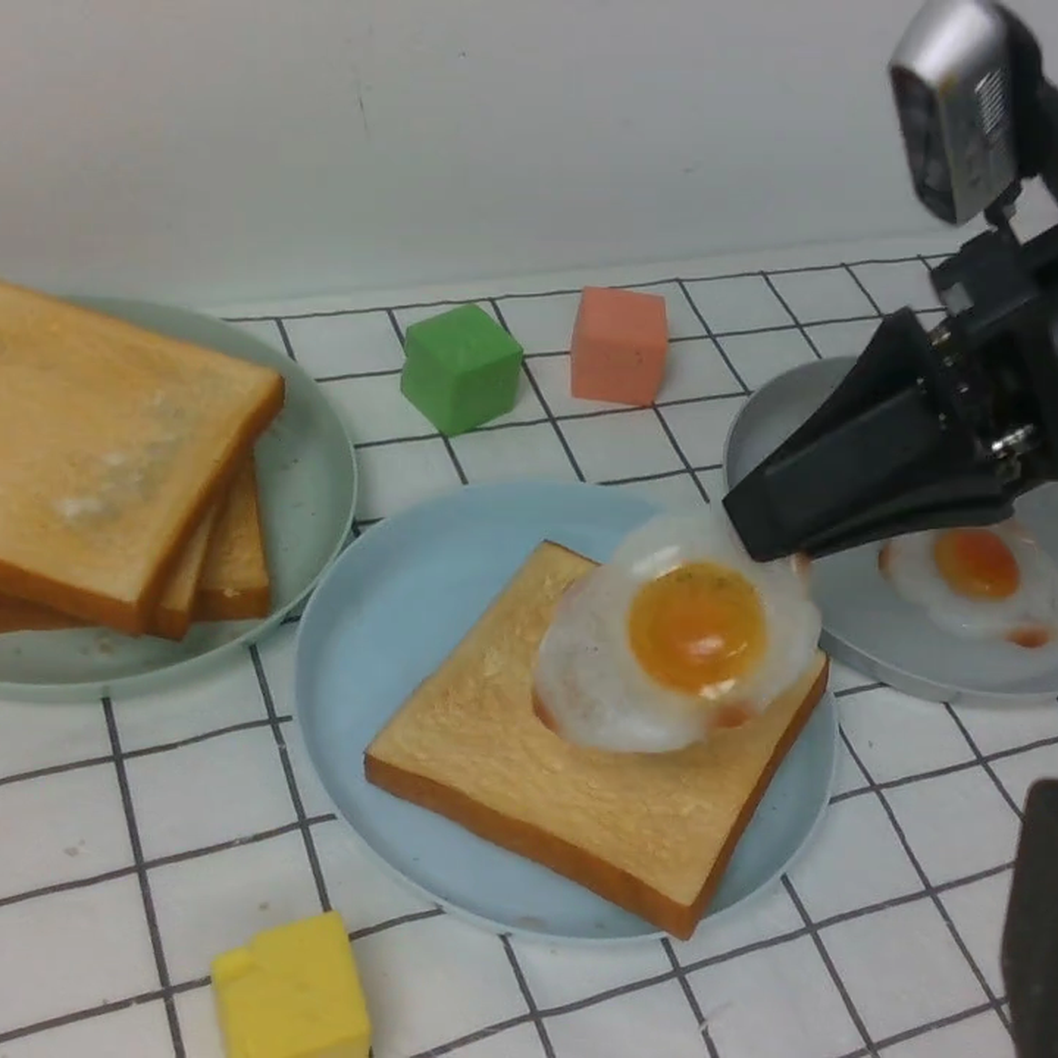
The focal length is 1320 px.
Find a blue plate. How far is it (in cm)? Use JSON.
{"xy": [413, 582], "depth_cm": 48.9}
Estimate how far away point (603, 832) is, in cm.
40.2
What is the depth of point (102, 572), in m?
0.408
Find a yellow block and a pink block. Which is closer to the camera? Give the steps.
Yellow block: at (288, 997), depth ≈ 34.9 cm
Pink block: at (622, 332), depth ≈ 55.9 cm
Compare the depths: 34.9 < 55.9
Answer: yellow block
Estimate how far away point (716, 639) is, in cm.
37.2
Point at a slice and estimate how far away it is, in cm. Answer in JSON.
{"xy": [28, 460], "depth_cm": 43.2}
